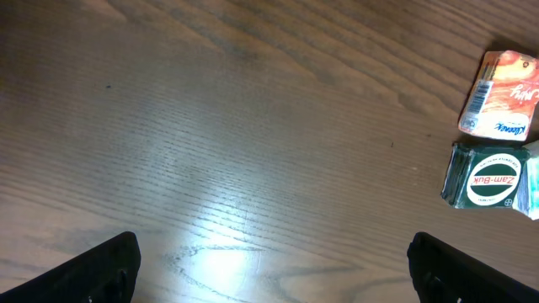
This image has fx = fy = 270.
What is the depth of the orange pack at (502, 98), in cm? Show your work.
Real size ≈ 7.2 cm
Endpoints: (490, 137), (517, 53)
Size in the image = √((517 − 490)² + (137 − 53)²) = 88 px
Depth = focal length × real size / size in the image = 270 × 7.2 / 88 = 22.1 cm
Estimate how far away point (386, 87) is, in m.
0.252
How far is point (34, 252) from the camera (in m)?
0.271
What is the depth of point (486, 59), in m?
0.243
